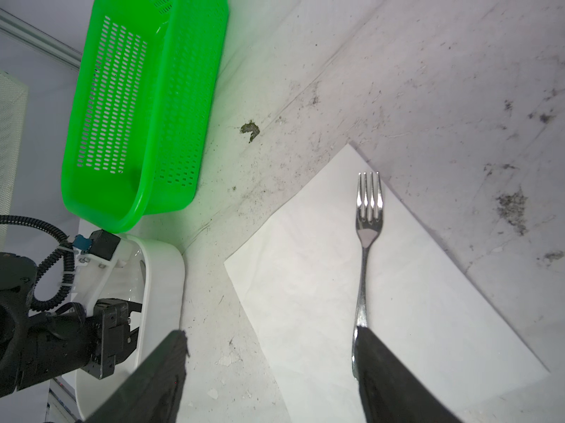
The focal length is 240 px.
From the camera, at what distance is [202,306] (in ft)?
1.022

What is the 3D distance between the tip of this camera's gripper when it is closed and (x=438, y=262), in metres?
0.160

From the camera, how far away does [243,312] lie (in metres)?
0.279

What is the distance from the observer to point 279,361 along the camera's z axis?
249 mm

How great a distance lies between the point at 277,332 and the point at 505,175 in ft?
0.752

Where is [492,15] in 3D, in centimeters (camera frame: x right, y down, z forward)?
(16.0, -14.2, 19.0)

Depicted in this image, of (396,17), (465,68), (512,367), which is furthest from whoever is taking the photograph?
(396,17)

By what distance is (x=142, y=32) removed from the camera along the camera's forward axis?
1.344ft

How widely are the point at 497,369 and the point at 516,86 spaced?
18.5 cm

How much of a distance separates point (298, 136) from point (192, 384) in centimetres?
32.2

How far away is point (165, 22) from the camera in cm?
41.0

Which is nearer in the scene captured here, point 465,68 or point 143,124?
point 465,68

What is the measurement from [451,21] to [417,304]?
0.219 m

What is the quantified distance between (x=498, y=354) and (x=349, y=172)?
0.527 feet

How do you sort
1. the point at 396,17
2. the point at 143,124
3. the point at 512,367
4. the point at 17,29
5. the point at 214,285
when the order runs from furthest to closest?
1. the point at 17,29
2. the point at 143,124
3. the point at 214,285
4. the point at 396,17
5. the point at 512,367

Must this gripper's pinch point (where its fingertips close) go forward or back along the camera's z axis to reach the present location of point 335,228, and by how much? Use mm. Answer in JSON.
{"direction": "forward", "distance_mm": 137}

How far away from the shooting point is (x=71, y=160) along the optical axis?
365 mm

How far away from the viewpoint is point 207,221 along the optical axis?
1.057 feet

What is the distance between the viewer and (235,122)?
1.031 feet

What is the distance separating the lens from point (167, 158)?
27.2cm

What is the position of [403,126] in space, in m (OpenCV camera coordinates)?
(0.105, -0.070, 0.214)

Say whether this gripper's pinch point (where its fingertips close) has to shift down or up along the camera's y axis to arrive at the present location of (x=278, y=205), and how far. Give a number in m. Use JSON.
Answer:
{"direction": "up", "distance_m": 0.055}

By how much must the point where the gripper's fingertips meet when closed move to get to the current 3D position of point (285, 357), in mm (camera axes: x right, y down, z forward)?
(9, 91, 151)

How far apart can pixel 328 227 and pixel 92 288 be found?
275 mm

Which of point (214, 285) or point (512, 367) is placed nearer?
point (512, 367)

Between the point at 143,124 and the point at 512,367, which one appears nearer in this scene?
the point at 512,367

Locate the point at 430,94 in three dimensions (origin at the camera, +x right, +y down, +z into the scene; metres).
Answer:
(0.123, -0.093, 0.206)
